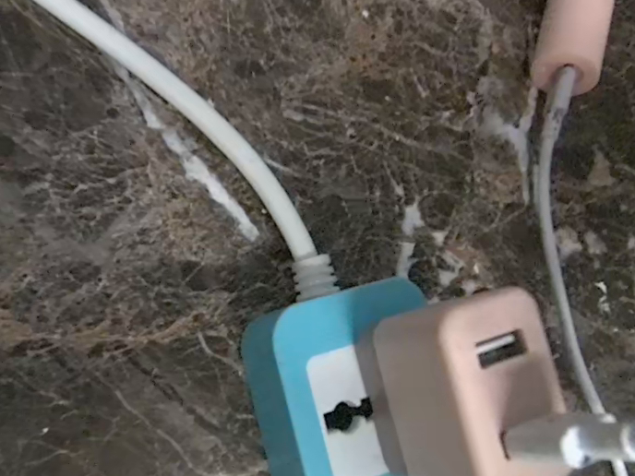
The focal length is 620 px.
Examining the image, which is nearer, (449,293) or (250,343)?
(250,343)

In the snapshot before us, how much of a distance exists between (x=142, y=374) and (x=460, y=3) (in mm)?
176

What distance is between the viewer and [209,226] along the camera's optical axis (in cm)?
19.2

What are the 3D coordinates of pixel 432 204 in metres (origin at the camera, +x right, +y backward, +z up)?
(0.040, -0.225, 0.010)

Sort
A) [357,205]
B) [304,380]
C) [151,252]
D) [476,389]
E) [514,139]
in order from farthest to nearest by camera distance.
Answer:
[514,139], [357,205], [151,252], [304,380], [476,389]

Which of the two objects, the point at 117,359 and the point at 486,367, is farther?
the point at 117,359

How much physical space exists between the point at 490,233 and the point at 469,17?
0.080 meters

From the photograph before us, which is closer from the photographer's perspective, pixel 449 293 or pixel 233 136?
pixel 233 136

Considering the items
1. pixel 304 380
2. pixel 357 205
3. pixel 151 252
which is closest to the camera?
pixel 304 380

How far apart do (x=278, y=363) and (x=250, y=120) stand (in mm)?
81

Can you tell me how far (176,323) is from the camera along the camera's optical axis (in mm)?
182

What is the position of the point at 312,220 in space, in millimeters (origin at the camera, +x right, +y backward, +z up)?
(-2, -206, 4)

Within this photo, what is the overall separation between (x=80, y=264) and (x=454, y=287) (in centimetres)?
12.5

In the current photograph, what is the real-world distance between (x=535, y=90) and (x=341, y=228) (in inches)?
4.08

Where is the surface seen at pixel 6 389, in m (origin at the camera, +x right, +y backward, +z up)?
(-0.083, -0.161, -0.038)

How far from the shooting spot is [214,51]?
207 millimetres

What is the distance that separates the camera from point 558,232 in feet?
0.800

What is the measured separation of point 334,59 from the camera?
0.223m

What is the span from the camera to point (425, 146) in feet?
0.752

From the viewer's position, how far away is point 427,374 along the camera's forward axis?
0.445 ft

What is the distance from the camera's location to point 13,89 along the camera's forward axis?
0.592 ft

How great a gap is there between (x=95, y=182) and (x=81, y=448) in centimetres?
7.2

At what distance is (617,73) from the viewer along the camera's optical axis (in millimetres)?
273
